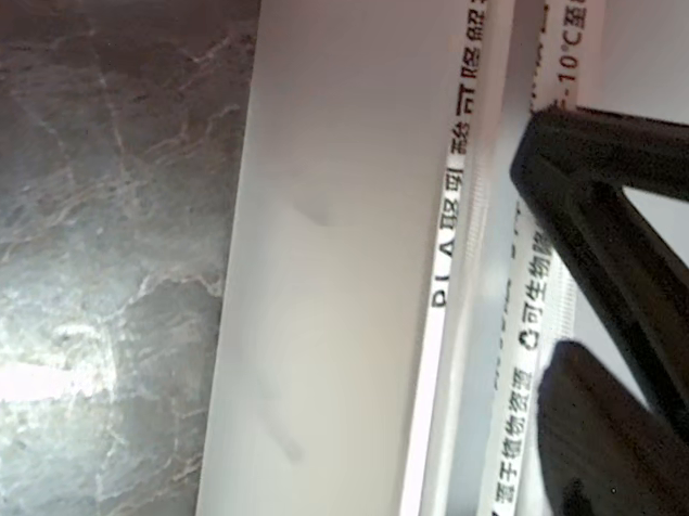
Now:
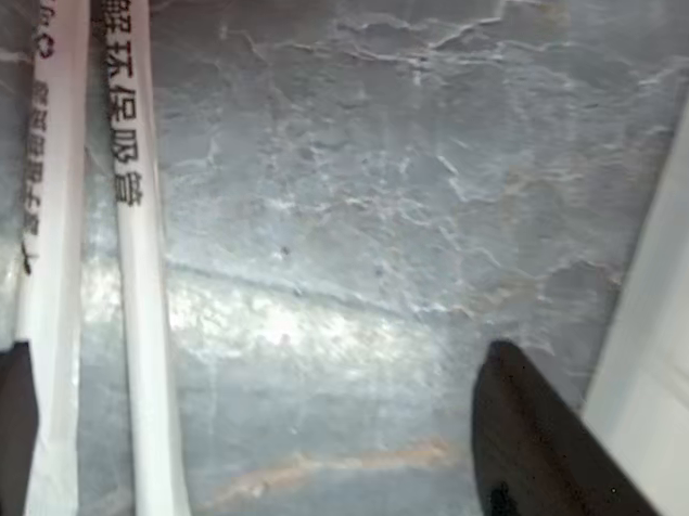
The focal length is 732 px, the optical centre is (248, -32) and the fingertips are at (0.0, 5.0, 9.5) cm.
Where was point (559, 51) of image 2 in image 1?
[79, 43]
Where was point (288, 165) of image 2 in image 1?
out of view
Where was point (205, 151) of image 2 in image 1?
out of view
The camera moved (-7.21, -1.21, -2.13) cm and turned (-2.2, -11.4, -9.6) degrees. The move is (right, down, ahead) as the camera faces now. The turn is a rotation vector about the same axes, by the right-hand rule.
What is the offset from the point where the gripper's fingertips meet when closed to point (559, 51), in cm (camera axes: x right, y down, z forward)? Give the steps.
Same point in image 1: (79, 43)
Lens distortion: small
With the camera's turn undone = (79, 43) rotated by (2.2, 11.4, 9.6) degrees = (220, -3)
Shift in x = 220 - 559 = -339 px
Pixels from centre = 220 - 248 = -28 px
Depth = (focal length * move right - pixels from centre * move ahead) / shift = (732 * (-7.21) - (-28) * (-2.13)) / (-339) = (-5277.72 - 59.64) / (-339) = -5337.36 / (-339) = 15.7 cm
Right of the camera = (x - centre x) * depth / focal length = (559 - 248) * 15.7 / 732 = 6.7 cm
Down from the camera = (y - centre y) * depth / focal length = (51 - (-32)) * 15.7 / 732 = 1.8 cm
Offset = (right, down, depth) - fingertips = (6.7, 1.8, 15.7) - (0.0, 5.0, 9.5) = (6.7, -3.2, 6.2) cm
Would closing now pinch that exact spot? no
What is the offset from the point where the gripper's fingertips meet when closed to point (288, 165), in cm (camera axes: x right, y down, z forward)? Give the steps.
Same point in image 1: out of view, so can't triangulate
Depth by eye ~ 14.7 cm
Right of the camera ~ 0.8 cm
Down from the camera ~ 3.7 cm
Offset = (right, down, depth) - fingertips = (0.8, 3.7, 14.7) - (0.0, 5.0, 9.5) = (0.8, -1.3, 5.2) cm
Would closing now pinch that exact spot? no
